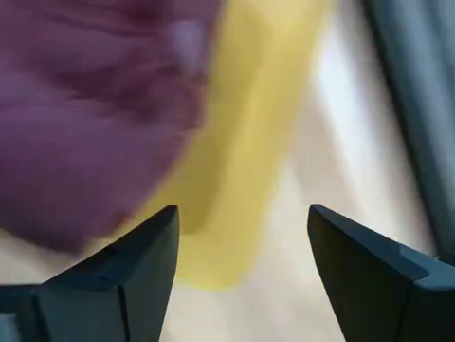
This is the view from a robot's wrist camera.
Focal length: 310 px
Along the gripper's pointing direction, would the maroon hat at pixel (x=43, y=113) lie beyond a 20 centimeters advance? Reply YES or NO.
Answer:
NO
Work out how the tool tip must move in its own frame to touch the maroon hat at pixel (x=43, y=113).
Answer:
It's 11.6 centimeters to the left, 2.5 centimeters up and 8.3 centimeters forward.
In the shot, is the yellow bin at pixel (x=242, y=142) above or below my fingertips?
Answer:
In the shot, the yellow bin at pixel (x=242, y=142) is above the fingertips.
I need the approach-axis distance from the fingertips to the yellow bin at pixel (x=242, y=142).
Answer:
Roughly 11.6 centimeters ahead of the tips.
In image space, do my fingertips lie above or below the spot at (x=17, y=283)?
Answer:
In the photo, the fingertips are above the spot at (x=17, y=283).
